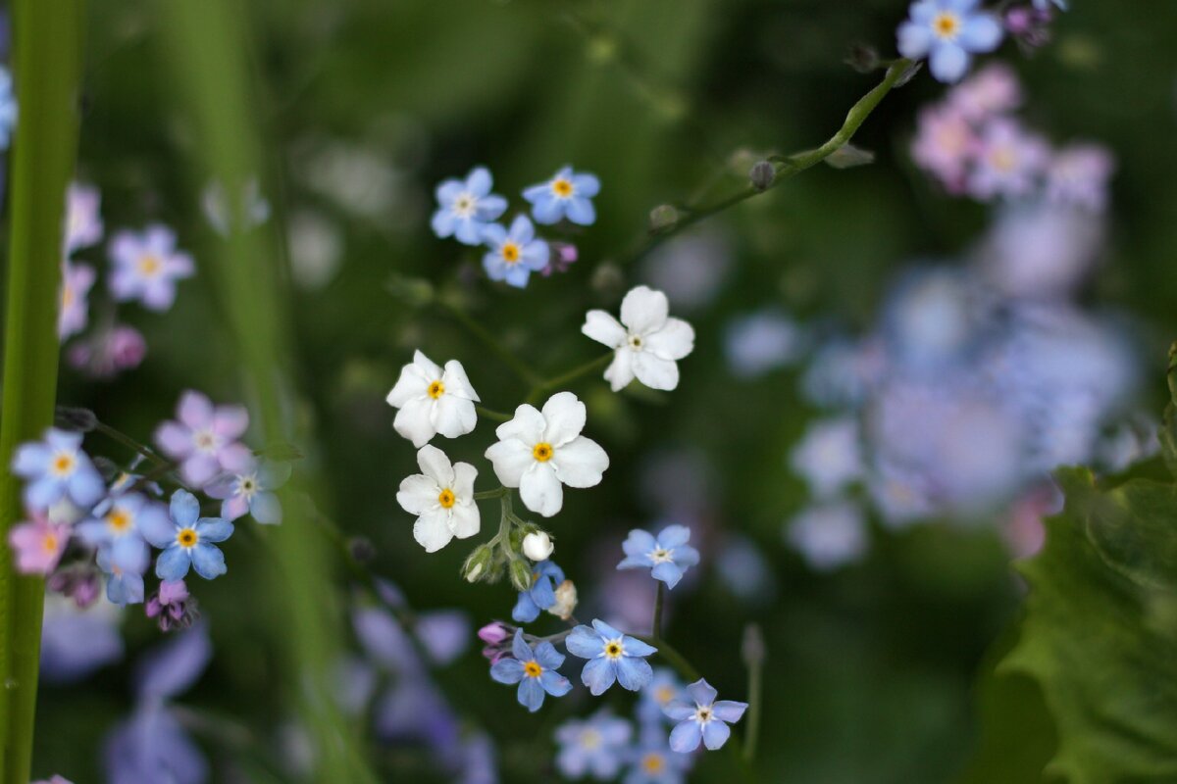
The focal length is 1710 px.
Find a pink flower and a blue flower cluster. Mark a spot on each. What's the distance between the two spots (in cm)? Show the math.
Pink flower: at (205, 438), depth ≈ 14.0 cm
Blue flower cluster: at (518, 237), depth ≈ 14.4 cm
Gap across the image ≈ 3.1 cm
Depth gap = 14.4 − 14.0 = 0.4 cm
Total distance = √(gap across the image² + depth gap²) = √(3.1² + 0.4²) = 3.1 cm
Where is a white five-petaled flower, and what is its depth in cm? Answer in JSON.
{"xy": [547, 453], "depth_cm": 13.1}
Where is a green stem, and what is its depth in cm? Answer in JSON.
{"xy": [778, 167], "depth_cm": 13.8}
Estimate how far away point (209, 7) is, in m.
0.12
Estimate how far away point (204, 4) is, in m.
0.12
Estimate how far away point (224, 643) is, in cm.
19.0
